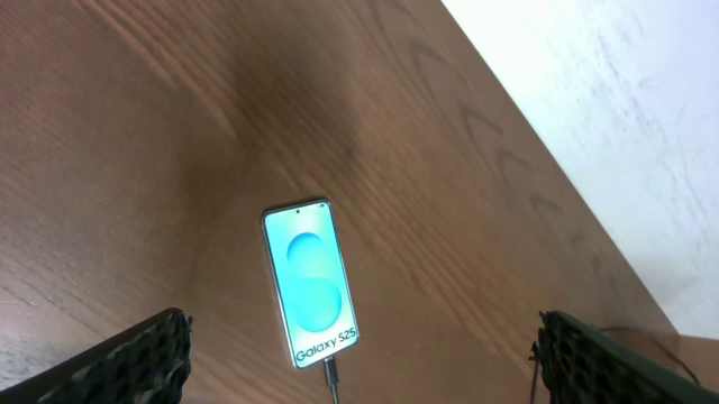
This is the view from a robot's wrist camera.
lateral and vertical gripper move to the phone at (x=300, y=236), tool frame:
5.7 cm to the left and 10.5 cm down
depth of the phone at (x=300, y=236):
34.0 cm
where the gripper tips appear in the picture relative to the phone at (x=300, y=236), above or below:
below
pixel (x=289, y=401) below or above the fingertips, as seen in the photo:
below
